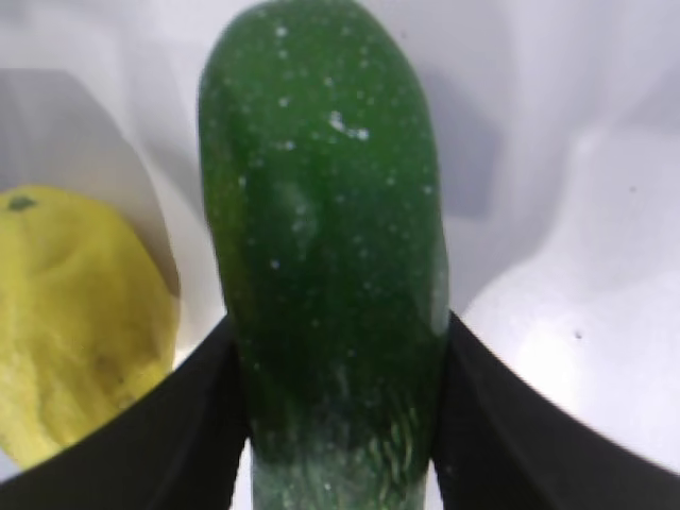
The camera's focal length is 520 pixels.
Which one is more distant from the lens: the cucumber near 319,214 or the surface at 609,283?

Probably the surface at 609,283.

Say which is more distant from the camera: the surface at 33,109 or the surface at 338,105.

The more distant is the surface at 33,109.

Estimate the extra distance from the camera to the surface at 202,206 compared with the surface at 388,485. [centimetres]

Approximately 3.2 centimeters.

